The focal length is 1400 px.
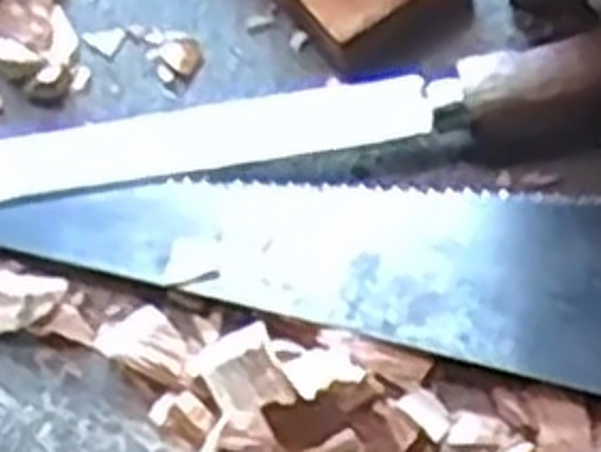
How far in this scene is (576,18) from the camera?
0.658m

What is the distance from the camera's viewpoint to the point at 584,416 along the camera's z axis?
57.4 cm

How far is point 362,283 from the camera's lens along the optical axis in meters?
0.608

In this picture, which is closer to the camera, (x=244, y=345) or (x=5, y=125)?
(x=244, y=345)

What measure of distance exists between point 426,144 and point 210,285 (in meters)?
0.116

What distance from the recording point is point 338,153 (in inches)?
25.54

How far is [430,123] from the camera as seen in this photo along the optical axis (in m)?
0.634

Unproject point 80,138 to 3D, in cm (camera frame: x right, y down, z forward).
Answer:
(-9.9, -4.0, 66.3)

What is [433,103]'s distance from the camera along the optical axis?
2.083 ft

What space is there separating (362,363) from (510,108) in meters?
0.131

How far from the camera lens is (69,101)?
2.252ft

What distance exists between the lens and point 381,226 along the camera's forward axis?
2.028 feet

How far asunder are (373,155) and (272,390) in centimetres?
12.7

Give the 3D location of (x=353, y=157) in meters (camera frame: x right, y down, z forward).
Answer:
(0.025, -0.031, 0.646)

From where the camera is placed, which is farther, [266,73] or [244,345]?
[266,73]

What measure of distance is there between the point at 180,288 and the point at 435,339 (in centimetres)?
11.6

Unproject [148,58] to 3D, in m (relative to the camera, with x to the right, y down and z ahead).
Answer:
(-0.071, -0.079, 0.686)

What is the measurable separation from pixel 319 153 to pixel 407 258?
0.238ft

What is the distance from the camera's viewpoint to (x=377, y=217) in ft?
2.035

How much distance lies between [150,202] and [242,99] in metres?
0.064
